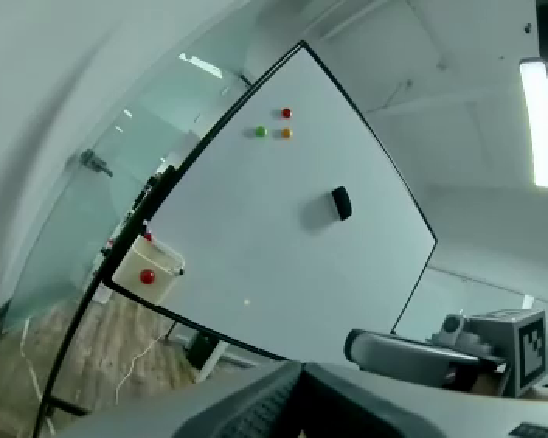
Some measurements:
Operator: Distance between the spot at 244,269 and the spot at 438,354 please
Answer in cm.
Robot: 57.5
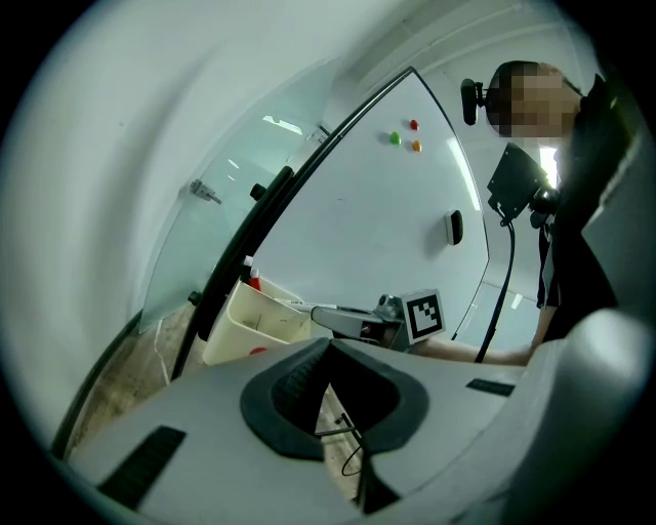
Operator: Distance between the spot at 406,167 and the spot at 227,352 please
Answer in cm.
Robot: 47.2
